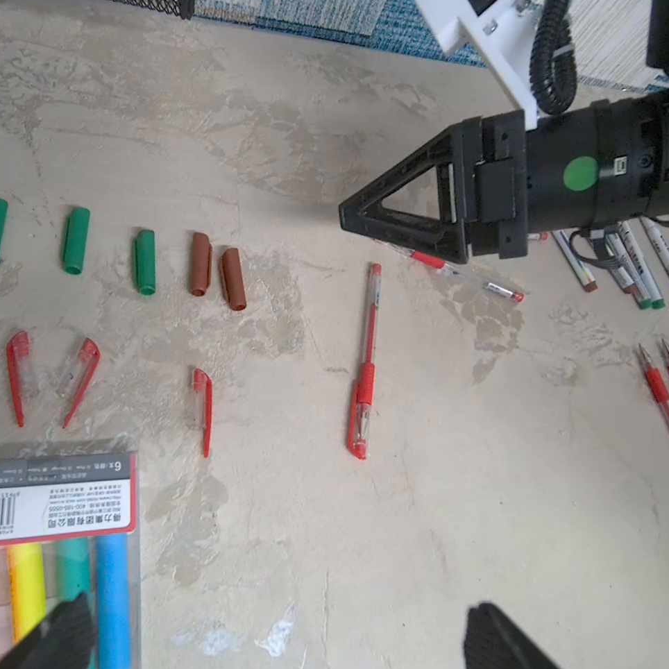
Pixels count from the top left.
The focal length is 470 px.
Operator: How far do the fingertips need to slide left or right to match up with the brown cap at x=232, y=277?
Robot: Just about 3.5 centimetres to the left.
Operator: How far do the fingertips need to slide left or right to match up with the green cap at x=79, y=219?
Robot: Just about 13.1 centimetres to the left.
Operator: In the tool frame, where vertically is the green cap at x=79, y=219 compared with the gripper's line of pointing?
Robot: 3.1 centimetres up.
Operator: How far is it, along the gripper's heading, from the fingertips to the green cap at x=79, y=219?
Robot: 24.7 centimetres or so.
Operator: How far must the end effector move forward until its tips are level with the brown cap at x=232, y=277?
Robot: Something like 25.2 centimetres.
